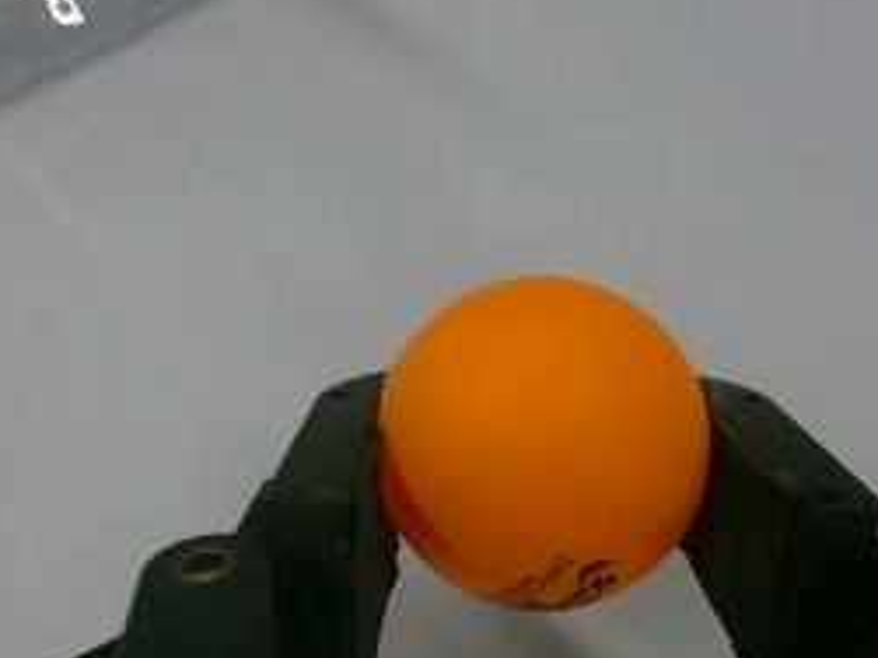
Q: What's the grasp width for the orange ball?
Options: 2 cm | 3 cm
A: 3 cm
